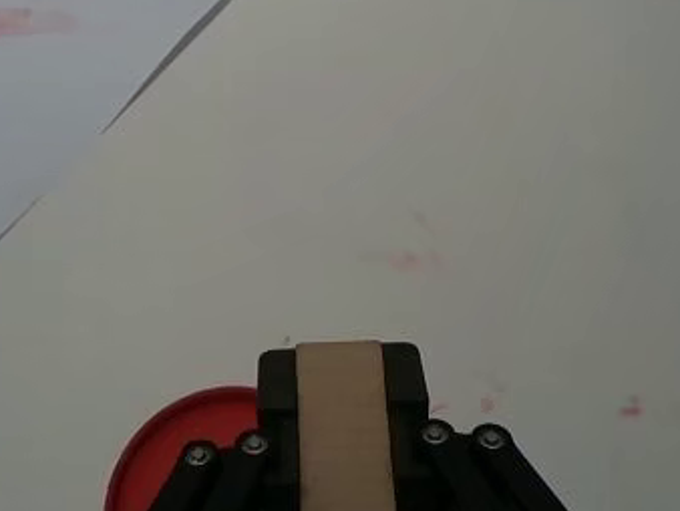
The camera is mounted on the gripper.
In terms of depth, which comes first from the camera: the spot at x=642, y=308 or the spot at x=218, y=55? The spot at x=642, y=308
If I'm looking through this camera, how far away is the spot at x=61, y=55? Roughly 309 mm
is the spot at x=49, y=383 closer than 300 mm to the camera Yep
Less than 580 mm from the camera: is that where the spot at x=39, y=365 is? Yep
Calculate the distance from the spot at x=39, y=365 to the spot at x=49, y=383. Roughly 7 mm
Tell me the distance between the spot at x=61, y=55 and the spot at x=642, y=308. Roughly 239 mm
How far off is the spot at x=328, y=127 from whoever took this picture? Roughly 304 mm
